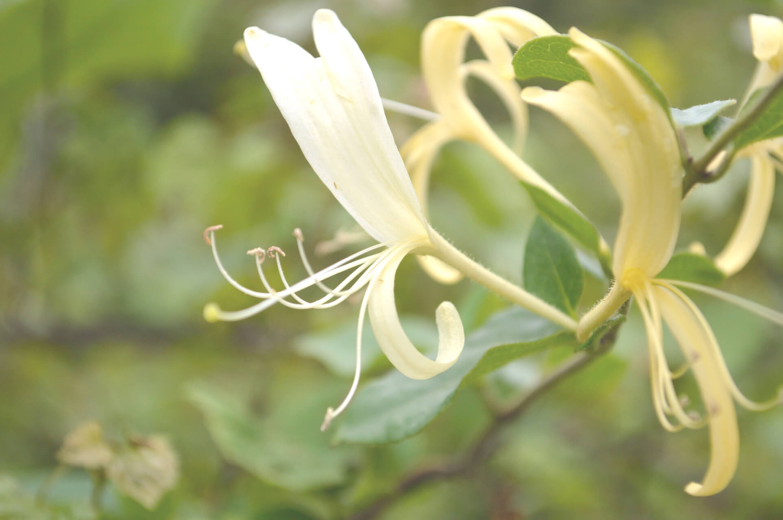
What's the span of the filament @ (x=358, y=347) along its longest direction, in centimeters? 1.6
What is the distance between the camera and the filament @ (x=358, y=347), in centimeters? 7.9
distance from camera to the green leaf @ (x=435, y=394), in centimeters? 9.4
